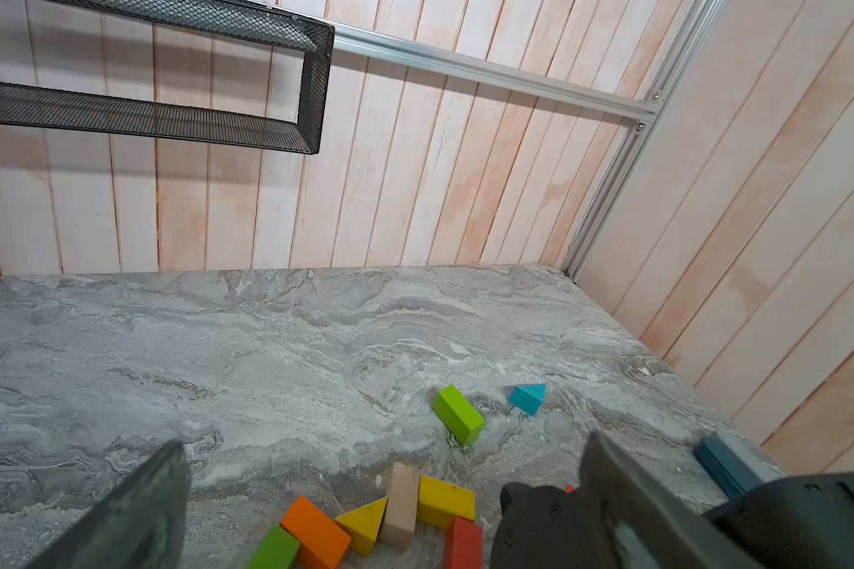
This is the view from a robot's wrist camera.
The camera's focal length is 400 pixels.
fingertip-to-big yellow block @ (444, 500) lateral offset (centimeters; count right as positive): +5.8
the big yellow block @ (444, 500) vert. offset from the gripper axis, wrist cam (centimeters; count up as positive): -31.0
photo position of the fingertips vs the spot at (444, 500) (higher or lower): higher
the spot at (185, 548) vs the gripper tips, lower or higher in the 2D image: lower
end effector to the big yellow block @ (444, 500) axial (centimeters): 17.0
